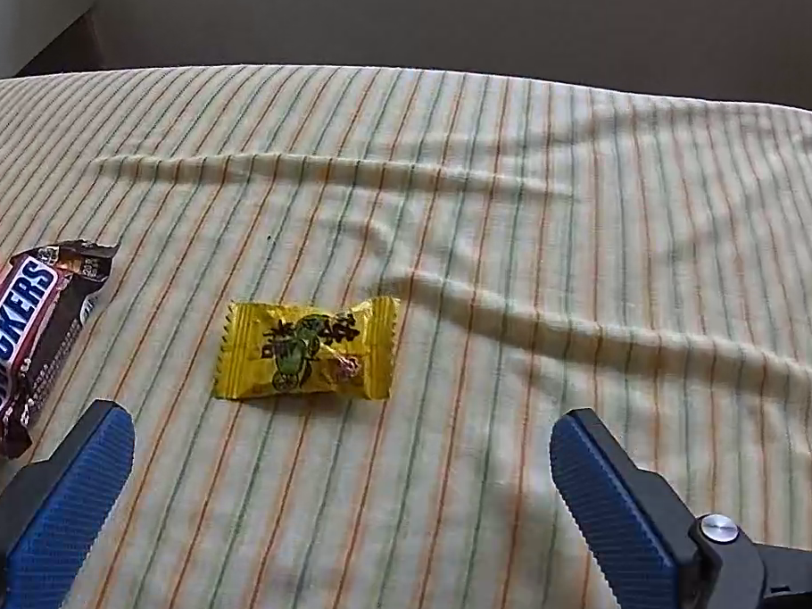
Quick question, how long is the yellow candy packet? (Unit: m) Return JSON. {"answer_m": 0.047}
